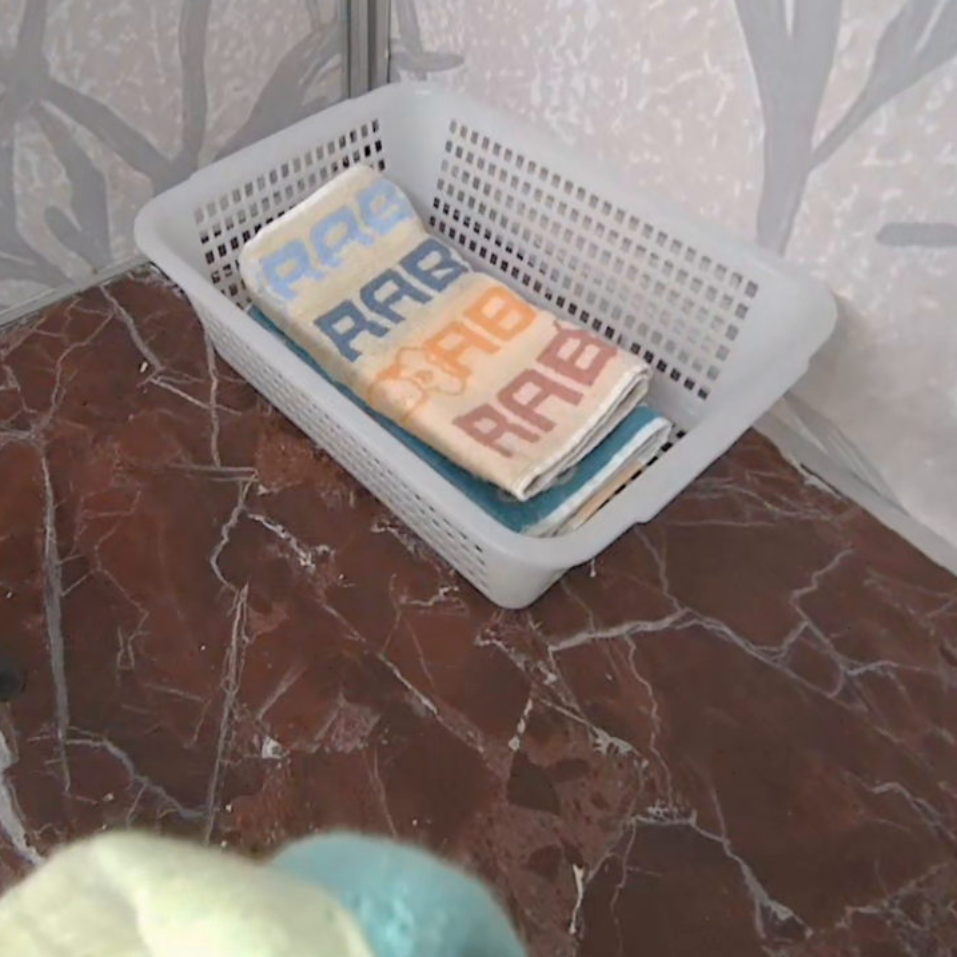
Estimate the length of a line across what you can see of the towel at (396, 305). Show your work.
Physical span ≈ 25.1 cm
Edge pixels: (276, 219), (591, 447)
Span in pixels = √((591 - 276)² + (447 - 219)²) = 389 px
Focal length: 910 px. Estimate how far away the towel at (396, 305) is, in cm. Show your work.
Depth = focal length · physical span / span in pixels = 910 · 25.1 / 389 = 58.7 cm
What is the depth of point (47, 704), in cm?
46.8
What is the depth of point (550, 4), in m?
0.63
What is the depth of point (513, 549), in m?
0.39
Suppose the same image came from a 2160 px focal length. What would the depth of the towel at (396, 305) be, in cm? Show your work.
Depth = focal length · physical span / span in pixels = 2160 · 25.1 / 389 = 139.4 cm
